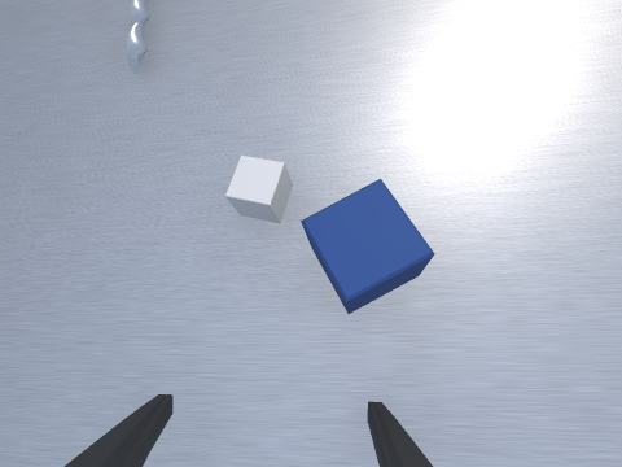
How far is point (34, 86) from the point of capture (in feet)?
0.633

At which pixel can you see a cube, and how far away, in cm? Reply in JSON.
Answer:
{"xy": [367, 245], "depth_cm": 10.2}

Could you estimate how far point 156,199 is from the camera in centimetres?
15.3

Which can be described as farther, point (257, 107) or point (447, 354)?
point (257, 107)

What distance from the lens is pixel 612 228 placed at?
12.3 centimetres

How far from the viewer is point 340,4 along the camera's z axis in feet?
0.598

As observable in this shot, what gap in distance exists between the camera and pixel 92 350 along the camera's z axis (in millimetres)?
131

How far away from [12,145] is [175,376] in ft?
0.532

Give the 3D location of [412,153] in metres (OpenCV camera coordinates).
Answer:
(0.043, -0.034, 0.144)

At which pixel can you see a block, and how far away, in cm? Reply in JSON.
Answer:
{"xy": [259, 188], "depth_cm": 12.6}

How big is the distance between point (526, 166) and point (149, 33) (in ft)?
0.699

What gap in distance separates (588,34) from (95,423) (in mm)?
262

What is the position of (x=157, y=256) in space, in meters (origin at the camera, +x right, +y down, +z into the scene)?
(-0.067, 0.010, 0.143)

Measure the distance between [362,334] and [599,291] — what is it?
0.081 meters

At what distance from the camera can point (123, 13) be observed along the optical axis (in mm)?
206

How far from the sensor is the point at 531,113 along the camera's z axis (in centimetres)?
14.4

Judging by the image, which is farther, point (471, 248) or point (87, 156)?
point (87, 156)

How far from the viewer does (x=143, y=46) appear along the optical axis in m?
0.184
